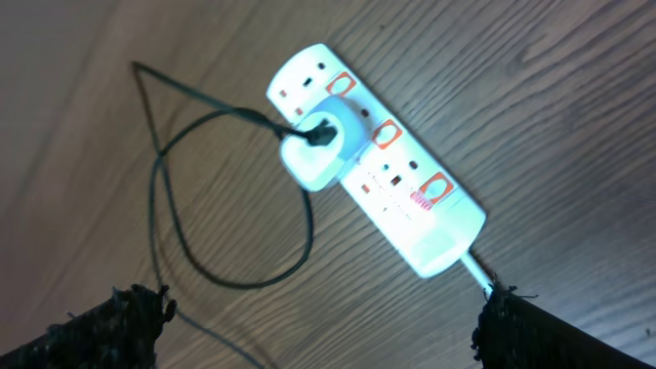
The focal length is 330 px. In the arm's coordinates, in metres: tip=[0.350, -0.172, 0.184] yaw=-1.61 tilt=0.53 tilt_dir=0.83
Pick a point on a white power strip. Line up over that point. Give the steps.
White power strip: at (420, 208)
Where the gripper would land: (419, 211)
Offset right in the image ≈ 0.001 m
Offset up in the image ≈ 0.002 m
Image right, in the arm's axes = (cos(yaw), sin(yaw)) = (cos(-1.61), sin(-1.61)) = (-0.039, -0.999)
Image up, in the arm's axes = (-sin(yaw), cos(yaw)) = (0.999, -0.039)
Move = offset right × image right + offset up × image up = 0.001 × (-0.039, -0.999) + 0.002 × (0.999, -0.039) = (0.002, -0.001) m
Target = tip + move = (0.350, -0.172) + (0.002, -0.001) = (0.352, -0.173) m
Length of the move = √(0.002² + (-0.001)²) = 0.002 m
Lined up already (within 0.02 m)? 0.002 < 0.02, so yes
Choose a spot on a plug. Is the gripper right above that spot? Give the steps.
Plug: at (320, 155)
Where the gripper would land: (419, 211)
Offset right in the image ≈ -0.067 m
Offset up in the image ≈ 0.041 m
Image right, in the arm's axes = (cos(yaw), sin(yaw)) = (cos(-1.61), sin(-1.61)) = (-0.039, -0.999)
Image up, in the arm's axes = (-sin(yaw), cos(yaw)) = (0.999, -0.039)
Move = offset right × image right + offset up × image up = -0.067 × (-0.039, -0.999) + 0.041 × (0.999, -0.039) = (0.044, 0.065) m
Target = tip + move = (0.350, -0.172) + (0.044, 0.065) = (0.394, -0.107) m
Length of the move = √(0.044² + 0.065²) = 0.078 m
Lined up (within 0.02 m)? 0.078 ≥ 0.02, so no
